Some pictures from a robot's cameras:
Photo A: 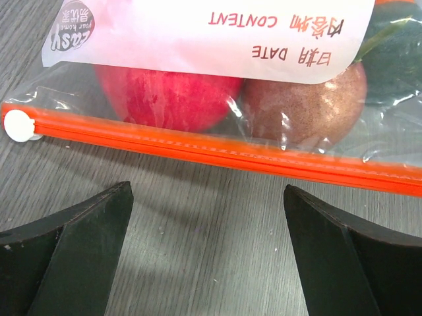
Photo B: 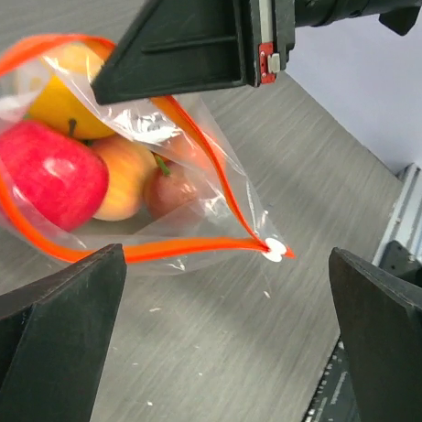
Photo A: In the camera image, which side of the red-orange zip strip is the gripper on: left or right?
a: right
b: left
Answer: b
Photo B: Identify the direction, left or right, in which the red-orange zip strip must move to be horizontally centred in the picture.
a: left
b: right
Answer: b
